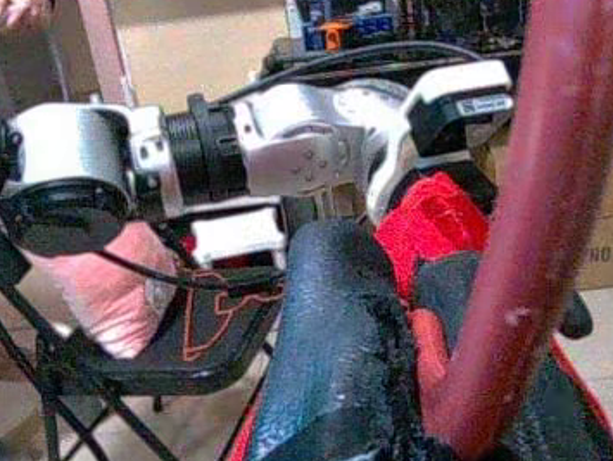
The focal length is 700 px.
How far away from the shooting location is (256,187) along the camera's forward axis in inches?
16.18

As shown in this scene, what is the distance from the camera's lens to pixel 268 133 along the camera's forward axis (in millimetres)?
394

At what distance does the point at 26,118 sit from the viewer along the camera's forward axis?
0.38 m

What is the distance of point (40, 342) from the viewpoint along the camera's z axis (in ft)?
3.36

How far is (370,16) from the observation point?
5.473ft

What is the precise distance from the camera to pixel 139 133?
15.77 inches

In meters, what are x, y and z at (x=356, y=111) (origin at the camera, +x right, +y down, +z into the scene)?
(0.030, -0.072, 0.411)

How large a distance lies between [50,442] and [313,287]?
3.807ft

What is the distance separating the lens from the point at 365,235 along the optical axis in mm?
91

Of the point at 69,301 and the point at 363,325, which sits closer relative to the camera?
the point at 363,325

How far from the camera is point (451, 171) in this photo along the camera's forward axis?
35.6 cm

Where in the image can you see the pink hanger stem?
(560, 119)

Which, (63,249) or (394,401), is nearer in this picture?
(394,401)

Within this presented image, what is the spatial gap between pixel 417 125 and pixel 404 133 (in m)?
0.02

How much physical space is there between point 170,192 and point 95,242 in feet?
0.16

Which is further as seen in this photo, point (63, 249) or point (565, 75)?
point (63, 249)

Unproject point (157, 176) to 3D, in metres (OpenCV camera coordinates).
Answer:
(-0.085, -0.031, 0.398)

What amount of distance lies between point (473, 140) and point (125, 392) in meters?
0.83
